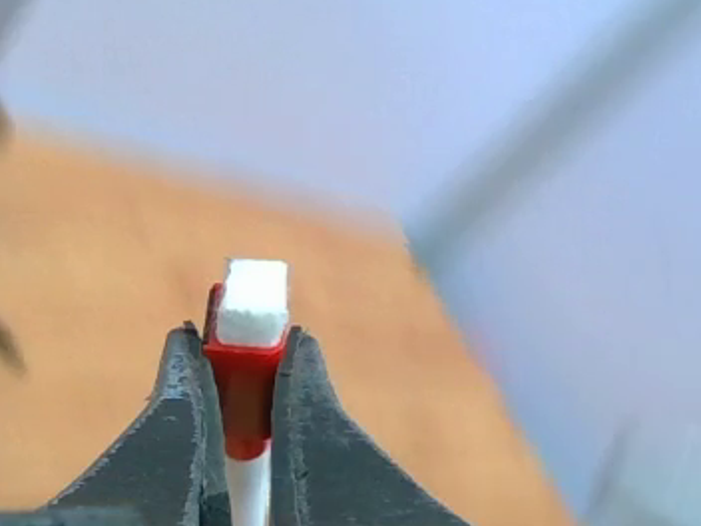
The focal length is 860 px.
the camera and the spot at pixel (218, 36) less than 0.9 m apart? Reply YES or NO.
YES

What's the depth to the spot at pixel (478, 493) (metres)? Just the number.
0.751

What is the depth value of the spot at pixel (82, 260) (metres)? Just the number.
0.604

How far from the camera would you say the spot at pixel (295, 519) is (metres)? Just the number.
0.074

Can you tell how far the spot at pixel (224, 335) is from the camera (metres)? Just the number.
0.123

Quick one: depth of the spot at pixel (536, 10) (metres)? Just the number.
0.832

